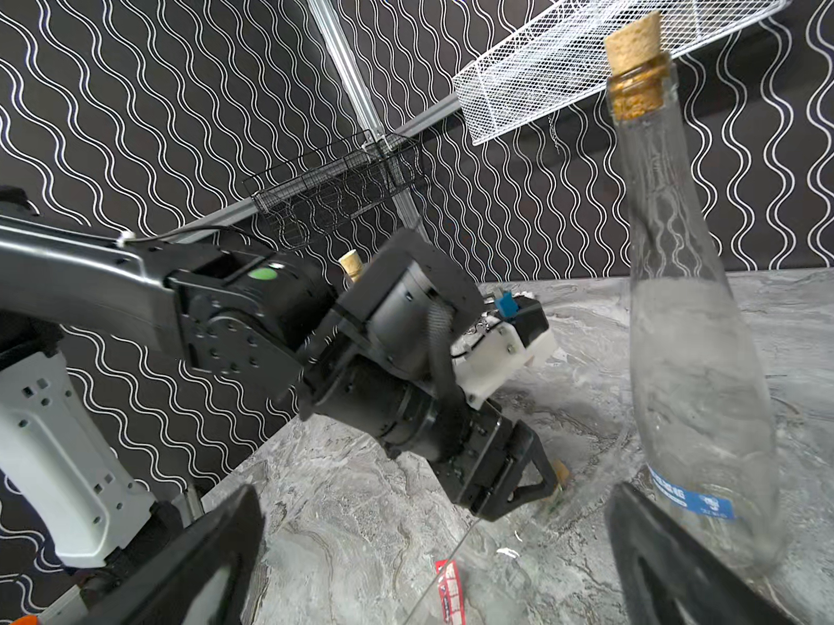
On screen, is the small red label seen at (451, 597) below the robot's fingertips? Yes.
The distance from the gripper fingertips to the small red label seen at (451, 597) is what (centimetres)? I'd put it at 29.8 cm.
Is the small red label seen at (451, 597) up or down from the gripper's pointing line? In the gripper frame, pointing straight at the small red label seen at (451, 597) requires the gripper to move down.
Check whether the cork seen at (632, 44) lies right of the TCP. Yes
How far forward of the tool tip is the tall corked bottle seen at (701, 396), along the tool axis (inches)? 3.7 in along the approach axis.
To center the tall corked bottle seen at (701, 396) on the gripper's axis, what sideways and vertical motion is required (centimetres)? The alignment correction needed for the tall corked bottle seen at (701, 396) in the end effector's frame is 14.7 cm to the right and 4.3 cm down.
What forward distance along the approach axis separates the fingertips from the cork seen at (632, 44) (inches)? That'd be 4.8 in.
